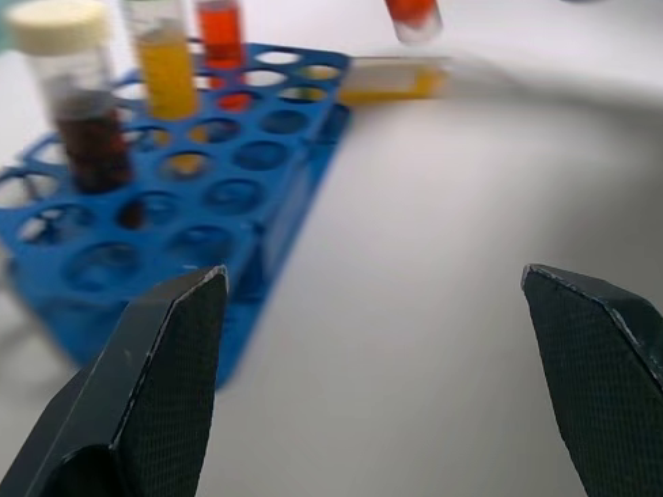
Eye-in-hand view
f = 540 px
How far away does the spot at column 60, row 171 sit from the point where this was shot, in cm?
~24.3 cm

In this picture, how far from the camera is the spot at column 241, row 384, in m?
~0.209 m

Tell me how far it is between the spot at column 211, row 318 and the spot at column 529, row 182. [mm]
~266 mm

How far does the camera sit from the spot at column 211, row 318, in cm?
~9.4 cm

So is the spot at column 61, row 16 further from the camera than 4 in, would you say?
Yes

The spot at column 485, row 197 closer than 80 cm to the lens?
Yes

